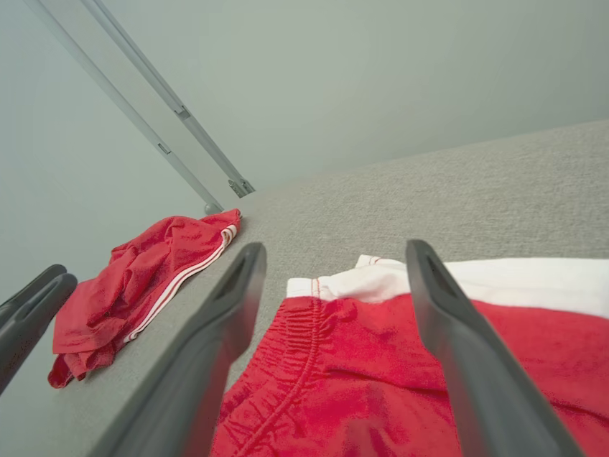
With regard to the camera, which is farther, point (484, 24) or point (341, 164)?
point (341, 164)

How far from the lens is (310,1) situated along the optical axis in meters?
0.603

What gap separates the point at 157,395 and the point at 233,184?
44.66 inches

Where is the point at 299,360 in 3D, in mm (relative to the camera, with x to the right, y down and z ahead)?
(-2, 66, 178)

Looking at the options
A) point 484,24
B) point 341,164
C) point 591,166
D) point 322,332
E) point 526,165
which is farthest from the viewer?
point 341,164

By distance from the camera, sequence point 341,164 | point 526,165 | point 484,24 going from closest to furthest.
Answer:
point 526,165 → point 484,24 → point 341,164

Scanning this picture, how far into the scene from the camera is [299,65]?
0.712 meters

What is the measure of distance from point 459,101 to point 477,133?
0.065m

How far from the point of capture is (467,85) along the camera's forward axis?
550 millimetres

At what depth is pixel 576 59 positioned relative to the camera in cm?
44.2

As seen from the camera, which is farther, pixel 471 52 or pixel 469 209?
pixel 471 52

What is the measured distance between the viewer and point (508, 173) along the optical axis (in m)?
0.248

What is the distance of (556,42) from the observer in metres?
0.442

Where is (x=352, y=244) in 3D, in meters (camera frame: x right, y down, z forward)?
(0.039, 0.013, 0.282)

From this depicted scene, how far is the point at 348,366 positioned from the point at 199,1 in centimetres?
82.6

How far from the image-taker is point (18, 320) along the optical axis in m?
0.225

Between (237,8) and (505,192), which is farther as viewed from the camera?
(237,8)

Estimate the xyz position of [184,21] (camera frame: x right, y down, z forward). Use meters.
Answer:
(-0.268, -0.467, 0.801)

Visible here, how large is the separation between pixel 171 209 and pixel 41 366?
0.476m

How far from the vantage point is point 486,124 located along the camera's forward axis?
57.6 cm

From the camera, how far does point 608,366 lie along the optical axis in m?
0.108

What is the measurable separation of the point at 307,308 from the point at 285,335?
0.019 metres

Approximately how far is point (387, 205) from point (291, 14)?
512 mm
